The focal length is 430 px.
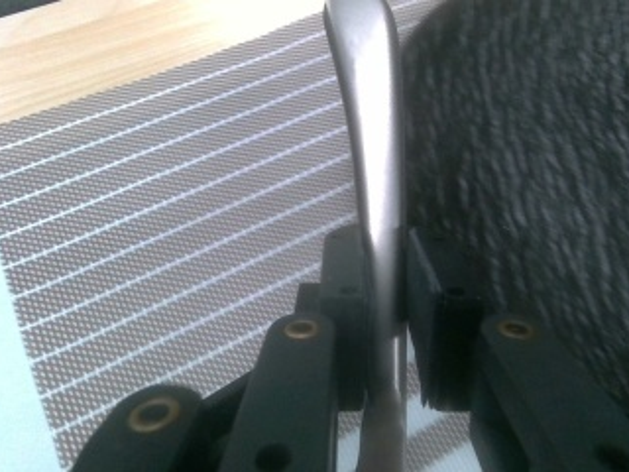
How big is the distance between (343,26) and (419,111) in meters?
0.08

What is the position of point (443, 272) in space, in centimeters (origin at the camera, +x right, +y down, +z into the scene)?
(2.4, 0.7, 7.9)

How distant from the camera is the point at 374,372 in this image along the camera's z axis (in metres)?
0.09

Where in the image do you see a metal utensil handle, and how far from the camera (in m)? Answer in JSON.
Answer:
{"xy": [372, 168], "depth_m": 0.094}

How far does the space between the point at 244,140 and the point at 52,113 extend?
0.08 metres

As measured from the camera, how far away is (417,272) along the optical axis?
86mm

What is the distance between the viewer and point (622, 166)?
0.17m

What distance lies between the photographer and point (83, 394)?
153 millimetres

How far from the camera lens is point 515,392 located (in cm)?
5.6

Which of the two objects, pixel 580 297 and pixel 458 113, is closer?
pixel 580 297

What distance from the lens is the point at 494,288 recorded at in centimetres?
15.2

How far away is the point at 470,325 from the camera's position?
2.86 inches

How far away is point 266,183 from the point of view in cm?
17.9

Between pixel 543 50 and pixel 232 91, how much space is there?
5.60 inches

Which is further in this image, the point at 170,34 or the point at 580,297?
the point at 170,34

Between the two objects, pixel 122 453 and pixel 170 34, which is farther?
pixel 170 34

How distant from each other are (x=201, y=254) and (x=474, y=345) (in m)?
0.12

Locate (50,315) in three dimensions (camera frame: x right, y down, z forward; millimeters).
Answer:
(-96, 29, 161)
